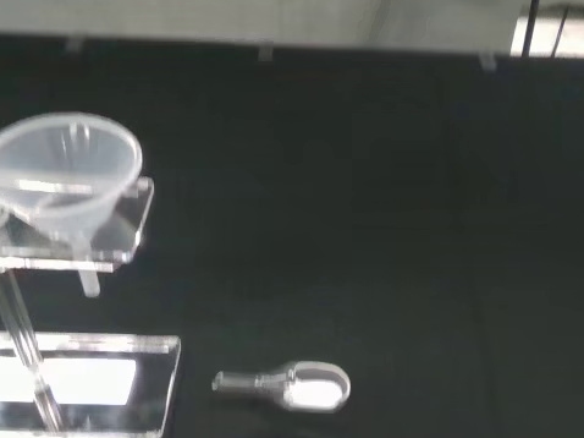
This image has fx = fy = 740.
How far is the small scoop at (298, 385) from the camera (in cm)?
57.8
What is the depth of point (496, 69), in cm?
98.8
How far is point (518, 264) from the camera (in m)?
0.711
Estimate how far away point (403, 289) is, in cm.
67.6
